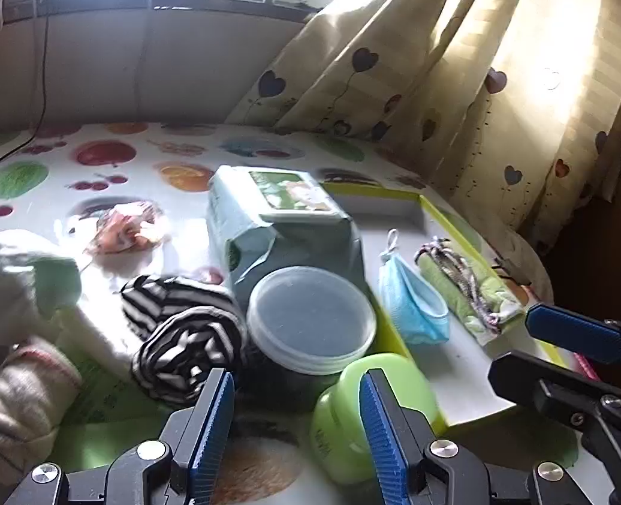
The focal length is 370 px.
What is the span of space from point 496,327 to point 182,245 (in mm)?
277

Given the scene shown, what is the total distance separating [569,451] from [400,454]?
0.864 ft

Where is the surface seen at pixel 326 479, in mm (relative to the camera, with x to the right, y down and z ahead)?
(11, 125, 176)

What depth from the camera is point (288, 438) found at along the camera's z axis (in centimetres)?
19.3

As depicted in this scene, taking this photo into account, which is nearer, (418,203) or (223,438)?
(223,438)

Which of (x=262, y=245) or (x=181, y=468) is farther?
(x=262, y=245)

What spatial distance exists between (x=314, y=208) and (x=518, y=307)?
7.81 inches

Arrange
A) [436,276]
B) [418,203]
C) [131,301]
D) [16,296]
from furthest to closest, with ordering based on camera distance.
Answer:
[418,203] → [436,276] → [131,301] → [16,296]

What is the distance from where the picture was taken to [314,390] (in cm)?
19.5

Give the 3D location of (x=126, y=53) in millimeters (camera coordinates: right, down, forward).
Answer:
(-306, -351, 508)

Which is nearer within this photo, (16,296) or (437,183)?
(16,296)

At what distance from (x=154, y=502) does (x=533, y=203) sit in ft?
3.440

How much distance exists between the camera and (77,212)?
1.026 ft

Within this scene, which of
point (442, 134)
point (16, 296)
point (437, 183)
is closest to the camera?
point (16, 296)

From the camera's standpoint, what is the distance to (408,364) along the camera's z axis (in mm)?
181

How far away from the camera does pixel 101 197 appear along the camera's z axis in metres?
0.343

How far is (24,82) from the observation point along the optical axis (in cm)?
44.5

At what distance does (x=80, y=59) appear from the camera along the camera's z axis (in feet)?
1.564

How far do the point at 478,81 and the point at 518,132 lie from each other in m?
0.207

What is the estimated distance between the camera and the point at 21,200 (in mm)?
306

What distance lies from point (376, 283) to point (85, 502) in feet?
0.958

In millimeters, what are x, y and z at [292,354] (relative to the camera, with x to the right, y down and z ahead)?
(-9, 49, 172)

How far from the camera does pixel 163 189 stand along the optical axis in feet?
1.246
